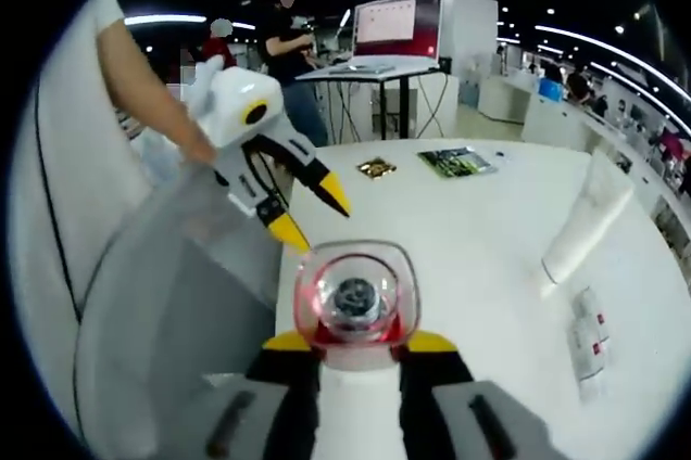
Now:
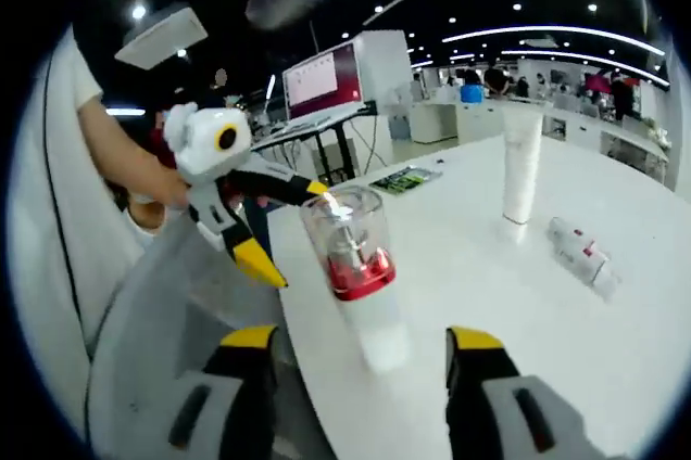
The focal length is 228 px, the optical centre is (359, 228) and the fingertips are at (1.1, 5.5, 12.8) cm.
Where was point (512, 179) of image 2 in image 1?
[570, 230]
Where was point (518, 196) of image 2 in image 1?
[566, 251]
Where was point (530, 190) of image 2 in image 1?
[582, 254]
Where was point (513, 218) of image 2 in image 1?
[549, 271]
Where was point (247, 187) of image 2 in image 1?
[272, 153]
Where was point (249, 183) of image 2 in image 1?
[273, 152]
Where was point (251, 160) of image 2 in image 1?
[279, 127]
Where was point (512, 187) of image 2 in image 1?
[566, 237]
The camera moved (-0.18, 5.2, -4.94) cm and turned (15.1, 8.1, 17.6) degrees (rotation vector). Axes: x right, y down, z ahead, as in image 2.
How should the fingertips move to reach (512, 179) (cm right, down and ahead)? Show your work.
In image 1: (570, 230)
Lens distortion: too large to triangulate
Depth by eye ≈ 24.6 cm
Right of the camera ≈ 20.0 cm
Down from the camera ≈ -6.4 cm
Offset = (right, down, depth) - fingertips = (20.0, -6.4, 24.6) - (1.1, 5.5, 12.8) = (18.9, -11.9, 11.8) cm
Between the fingers? no
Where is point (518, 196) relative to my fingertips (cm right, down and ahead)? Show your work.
In image 1: (566, 251)
Lens distortion: too large to triangulate
Depth by eye ≈ 24.7 cm
Right of the camera ≈ 21.1 cm
Down from the camera ≈ -4.2 cm
Offset = (right, down, depth) - fingertips = (21.1, -4.2, 24.7) - (1.1, 5.5, 12.8) = (20.0, -9.7, 11.9) cm
Between the fingers? no
